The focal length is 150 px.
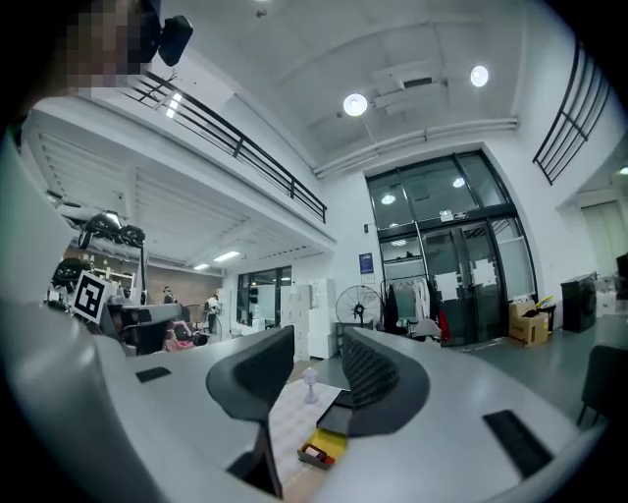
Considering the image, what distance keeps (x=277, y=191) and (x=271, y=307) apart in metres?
4.125

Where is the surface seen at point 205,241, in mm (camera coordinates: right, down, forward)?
(-2930, -397, 3357)

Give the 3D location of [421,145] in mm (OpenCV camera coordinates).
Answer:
(2878, -3051, 3041)

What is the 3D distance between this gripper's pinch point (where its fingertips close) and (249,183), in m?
2.108

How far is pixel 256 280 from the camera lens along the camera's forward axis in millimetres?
5744

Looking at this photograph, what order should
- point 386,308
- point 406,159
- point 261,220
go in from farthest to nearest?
point 406,159
point 386,308
point 261,220

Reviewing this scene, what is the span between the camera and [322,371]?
2215 mm

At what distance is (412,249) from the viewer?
3.126 meters

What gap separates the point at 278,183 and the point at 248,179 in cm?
105.7

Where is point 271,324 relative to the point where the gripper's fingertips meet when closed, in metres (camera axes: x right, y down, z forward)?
(-1.595, 2.335, 4.695)

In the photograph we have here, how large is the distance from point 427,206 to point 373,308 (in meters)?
2.836

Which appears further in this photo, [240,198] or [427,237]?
[427,237]

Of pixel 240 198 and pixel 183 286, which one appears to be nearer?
pixel 240 198

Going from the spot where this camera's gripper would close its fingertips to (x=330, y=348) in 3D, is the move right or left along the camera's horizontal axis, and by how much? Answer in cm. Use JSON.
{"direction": "right", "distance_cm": 27.9}

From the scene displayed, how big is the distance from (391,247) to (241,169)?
11.174ft

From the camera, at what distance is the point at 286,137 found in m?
3.188

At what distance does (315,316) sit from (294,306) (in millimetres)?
663

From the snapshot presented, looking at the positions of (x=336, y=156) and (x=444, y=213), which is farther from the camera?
(x=336, y=156)

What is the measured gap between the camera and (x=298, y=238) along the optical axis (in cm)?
286.0

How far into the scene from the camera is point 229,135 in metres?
1.740

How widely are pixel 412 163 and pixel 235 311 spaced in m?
8.523

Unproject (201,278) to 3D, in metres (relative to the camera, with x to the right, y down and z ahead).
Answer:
(-5.074, 0.976, 5.532)

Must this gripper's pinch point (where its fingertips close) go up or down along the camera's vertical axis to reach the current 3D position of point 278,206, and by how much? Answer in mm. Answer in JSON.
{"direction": "up", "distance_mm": 830}

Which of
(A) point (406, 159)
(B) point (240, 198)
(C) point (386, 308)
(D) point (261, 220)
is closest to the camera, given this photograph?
(B) point (240, 198)

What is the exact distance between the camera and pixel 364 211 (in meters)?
3.636

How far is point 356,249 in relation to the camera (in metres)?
3.528

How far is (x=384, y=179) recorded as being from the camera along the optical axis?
386.6 centimetres
